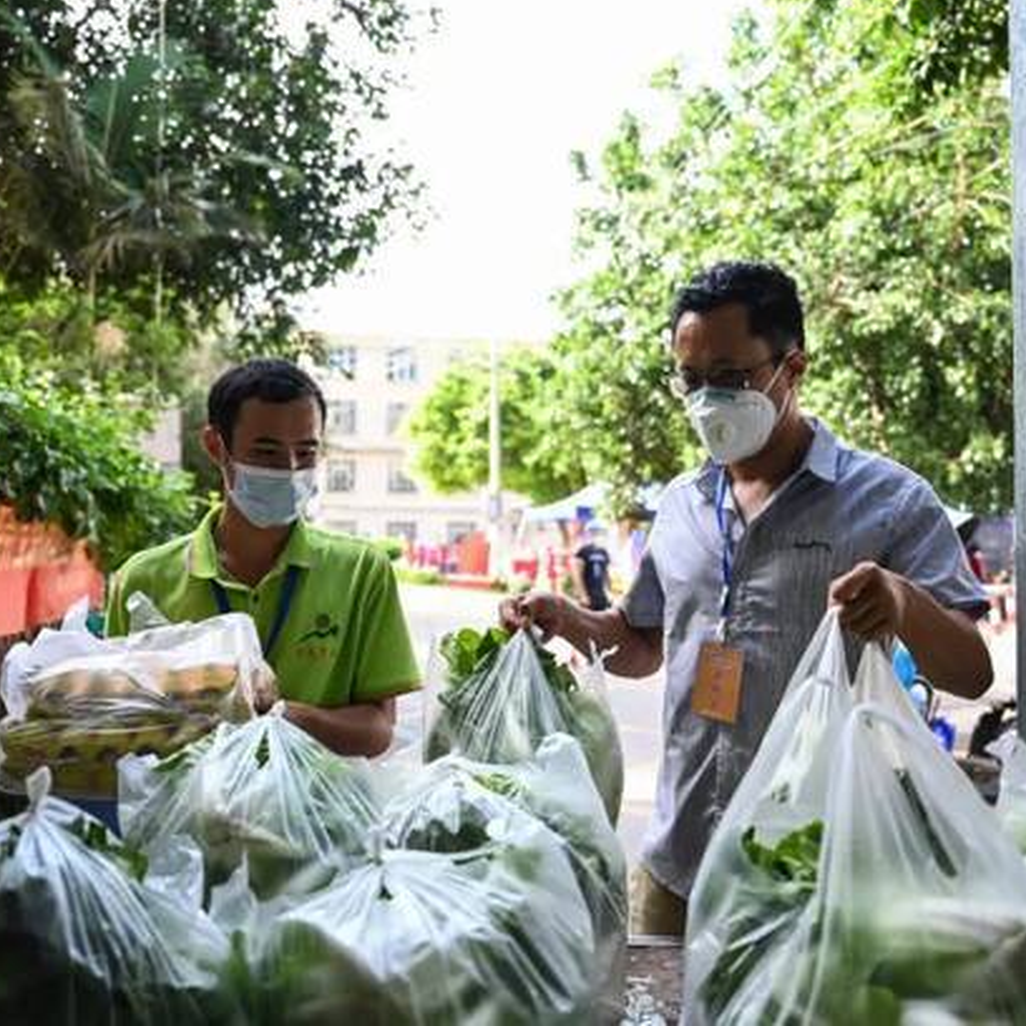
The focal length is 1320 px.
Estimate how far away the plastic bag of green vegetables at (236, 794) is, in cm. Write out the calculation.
Endpoints: (141, 853), (360, 761)
Actual size ≈ 23.8 cm
Apparent size = √((360 − 141)² + (853 − 761)²) = 238 px
Depth = focal length × actual size ÷ apparent size = 1320 × 23.8 ÷ 238 = 132.0 cm
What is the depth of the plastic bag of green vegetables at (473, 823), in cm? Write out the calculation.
Endpoints: (389, 803), (613, 1020)
Actual size ≈ 32.8 cm
Apparent size = √((613 − 389)² + (1020 − 803)²) = 312 px
Depth = focal length × actual size ÷ apparent size = 1320 × 32.8 ÷ 312 = 138.8 cm
